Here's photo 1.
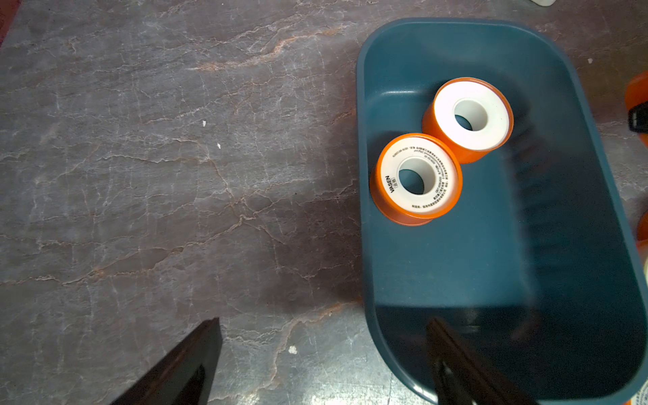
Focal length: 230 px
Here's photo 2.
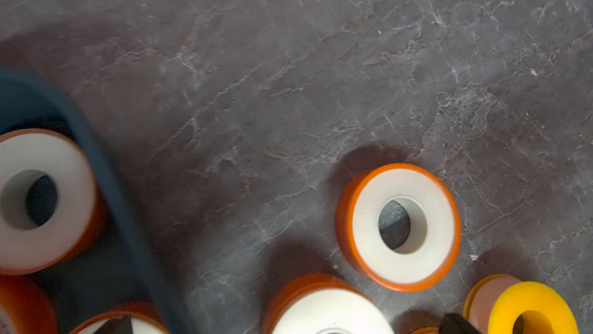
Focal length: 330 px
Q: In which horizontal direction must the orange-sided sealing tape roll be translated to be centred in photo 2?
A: right
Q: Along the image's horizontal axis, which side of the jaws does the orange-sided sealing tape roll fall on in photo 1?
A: right
